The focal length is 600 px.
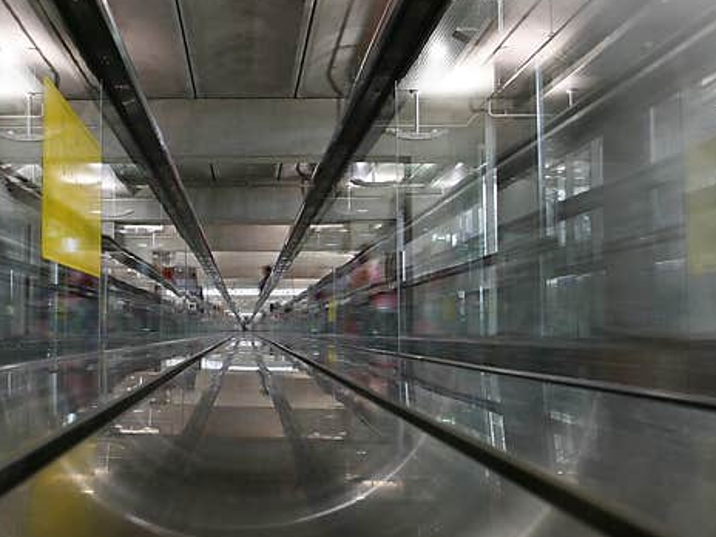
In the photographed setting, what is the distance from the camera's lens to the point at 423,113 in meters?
6.49

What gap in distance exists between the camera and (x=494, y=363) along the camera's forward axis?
429 cm

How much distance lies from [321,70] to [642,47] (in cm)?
436

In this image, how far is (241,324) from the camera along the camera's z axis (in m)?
49.1

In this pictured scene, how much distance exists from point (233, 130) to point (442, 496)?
332 inches

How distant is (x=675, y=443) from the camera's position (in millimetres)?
1426

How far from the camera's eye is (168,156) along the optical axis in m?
7.58

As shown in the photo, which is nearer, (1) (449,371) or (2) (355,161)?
(1) (449,371)

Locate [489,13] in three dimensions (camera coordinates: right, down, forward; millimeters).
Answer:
(1012, -2086, 5326)

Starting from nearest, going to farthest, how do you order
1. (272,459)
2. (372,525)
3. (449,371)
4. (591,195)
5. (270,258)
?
(372,525) → (272,459) → (449,371) → (591,195) → (270,258)

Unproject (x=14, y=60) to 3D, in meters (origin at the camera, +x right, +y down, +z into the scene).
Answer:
(-3.13, -1.90, 5.03)

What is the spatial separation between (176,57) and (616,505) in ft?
24.4

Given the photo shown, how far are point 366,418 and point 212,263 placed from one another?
18.9 meters

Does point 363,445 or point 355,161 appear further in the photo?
point 355,161

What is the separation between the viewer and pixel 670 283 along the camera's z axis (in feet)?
12.7

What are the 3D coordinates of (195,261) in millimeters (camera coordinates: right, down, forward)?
(-5316, -221, 18551)

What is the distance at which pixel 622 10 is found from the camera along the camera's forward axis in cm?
468

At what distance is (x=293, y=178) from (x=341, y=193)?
13.4 ft

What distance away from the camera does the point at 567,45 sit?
5.27 metres

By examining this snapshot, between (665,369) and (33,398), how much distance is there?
2.41 m

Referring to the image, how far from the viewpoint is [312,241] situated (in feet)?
49.8

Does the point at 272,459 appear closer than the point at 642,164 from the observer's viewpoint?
Yes

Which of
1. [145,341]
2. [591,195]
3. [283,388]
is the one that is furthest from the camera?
[145,341]
